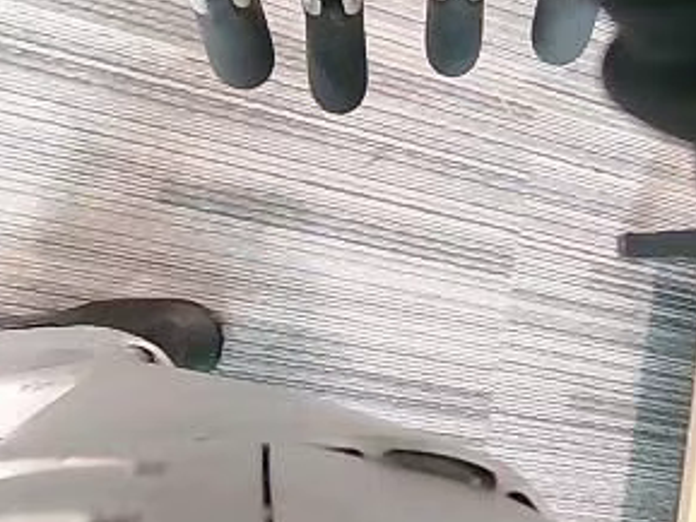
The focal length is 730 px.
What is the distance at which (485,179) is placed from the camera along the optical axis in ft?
2.033

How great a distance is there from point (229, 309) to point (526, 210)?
0.870ft

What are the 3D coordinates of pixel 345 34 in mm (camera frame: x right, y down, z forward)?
(0, -52, 164)

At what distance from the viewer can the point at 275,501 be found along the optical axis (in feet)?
0.305

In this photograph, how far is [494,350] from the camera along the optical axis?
24.59 inches

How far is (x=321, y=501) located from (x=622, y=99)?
0.059 metres

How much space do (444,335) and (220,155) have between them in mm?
234

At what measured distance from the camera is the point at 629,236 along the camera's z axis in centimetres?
64.1

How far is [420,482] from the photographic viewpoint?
105 millimetres

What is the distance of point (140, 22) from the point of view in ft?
1.793

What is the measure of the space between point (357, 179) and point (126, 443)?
0.479m

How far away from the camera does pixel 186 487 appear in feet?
0.316

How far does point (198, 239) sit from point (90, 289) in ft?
0.274

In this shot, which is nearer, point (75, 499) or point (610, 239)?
point (75, 499)

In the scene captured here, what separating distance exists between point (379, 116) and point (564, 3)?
0.455m

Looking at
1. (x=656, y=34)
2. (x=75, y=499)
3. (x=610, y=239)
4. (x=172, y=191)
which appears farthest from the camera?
(x=610, y=239)

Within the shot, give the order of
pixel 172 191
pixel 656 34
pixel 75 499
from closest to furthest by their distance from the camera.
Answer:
pixel 656 34
pixel 75 499
pixel 172 191

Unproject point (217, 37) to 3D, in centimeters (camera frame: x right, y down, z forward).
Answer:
(-2.9, -5.1, 16.5)

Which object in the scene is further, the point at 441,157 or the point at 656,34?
the point at 441,157

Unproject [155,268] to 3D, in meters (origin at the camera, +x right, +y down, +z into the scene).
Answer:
(-0.141, 0.004, 0.555)

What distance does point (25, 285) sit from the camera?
53.4 cm

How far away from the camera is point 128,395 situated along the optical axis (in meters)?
0.231
